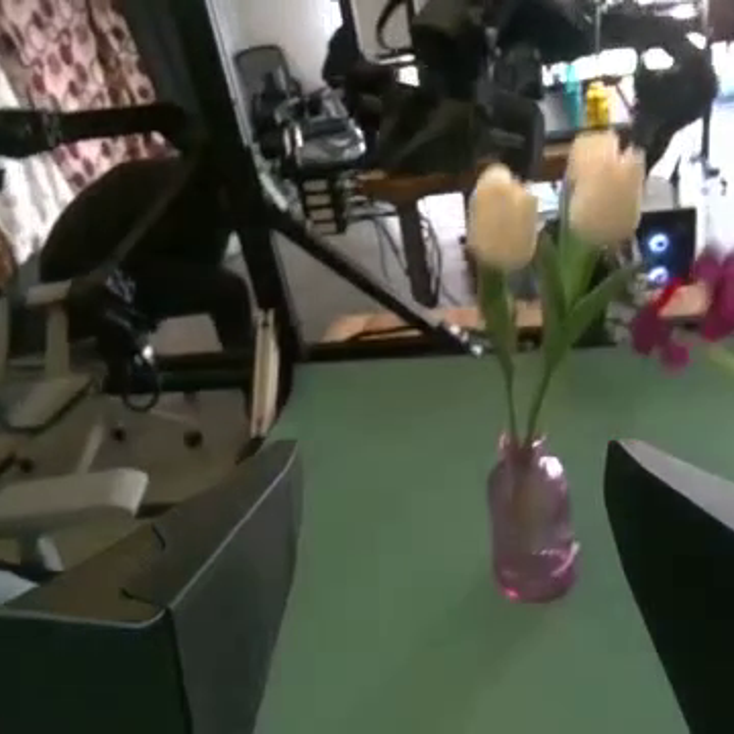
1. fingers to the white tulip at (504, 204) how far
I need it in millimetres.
The gap is 237 mm.
